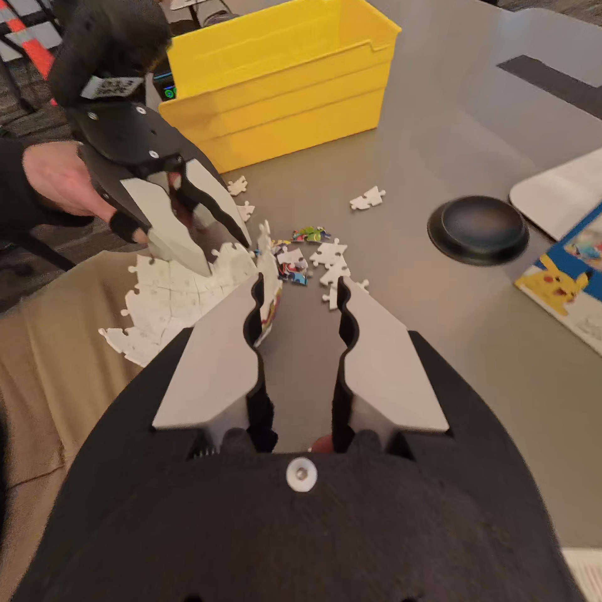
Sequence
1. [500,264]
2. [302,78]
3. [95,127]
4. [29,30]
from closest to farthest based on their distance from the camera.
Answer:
[95,127], [500,264], [302,78], [29,30]

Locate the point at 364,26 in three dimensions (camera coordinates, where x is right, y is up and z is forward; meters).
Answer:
(0.085, 0.365, 0.336)

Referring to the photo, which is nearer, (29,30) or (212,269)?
(212,269)

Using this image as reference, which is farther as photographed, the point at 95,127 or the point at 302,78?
the point at 302,78

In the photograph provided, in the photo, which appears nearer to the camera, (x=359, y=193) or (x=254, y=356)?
(x=254, y=356)

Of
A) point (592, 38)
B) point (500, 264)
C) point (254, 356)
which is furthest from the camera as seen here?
point (592, 38)

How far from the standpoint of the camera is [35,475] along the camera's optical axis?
208mm

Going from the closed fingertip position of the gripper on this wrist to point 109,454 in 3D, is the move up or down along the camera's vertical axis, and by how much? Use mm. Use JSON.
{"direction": "down", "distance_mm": 49}

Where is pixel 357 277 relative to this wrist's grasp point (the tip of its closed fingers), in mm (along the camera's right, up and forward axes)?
(57, 9, 104)

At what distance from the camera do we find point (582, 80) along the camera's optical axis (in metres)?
0.35

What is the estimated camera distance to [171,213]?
209 millimetres

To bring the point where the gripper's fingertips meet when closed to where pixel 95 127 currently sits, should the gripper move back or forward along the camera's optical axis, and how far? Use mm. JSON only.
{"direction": "forward", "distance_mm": 36}

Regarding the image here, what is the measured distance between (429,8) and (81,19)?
0.73 metres

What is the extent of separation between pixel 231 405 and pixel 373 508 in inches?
1.54

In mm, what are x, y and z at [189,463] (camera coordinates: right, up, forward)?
(-23, -33, 51)

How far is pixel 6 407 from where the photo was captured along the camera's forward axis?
0.24 metres

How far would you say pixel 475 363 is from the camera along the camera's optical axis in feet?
0.66

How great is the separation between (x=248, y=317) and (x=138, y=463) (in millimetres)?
54

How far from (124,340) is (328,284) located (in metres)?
0.18

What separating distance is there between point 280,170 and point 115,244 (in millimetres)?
1425

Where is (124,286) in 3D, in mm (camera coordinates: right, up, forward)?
(-210, 17, 301)

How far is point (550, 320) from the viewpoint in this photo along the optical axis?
0.683 feet

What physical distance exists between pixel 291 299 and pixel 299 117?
0.25 meters

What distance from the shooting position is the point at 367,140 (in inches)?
14.15

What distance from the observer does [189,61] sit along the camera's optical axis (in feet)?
1.33

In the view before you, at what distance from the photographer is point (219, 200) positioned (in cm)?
24.3

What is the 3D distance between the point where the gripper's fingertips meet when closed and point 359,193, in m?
0.21
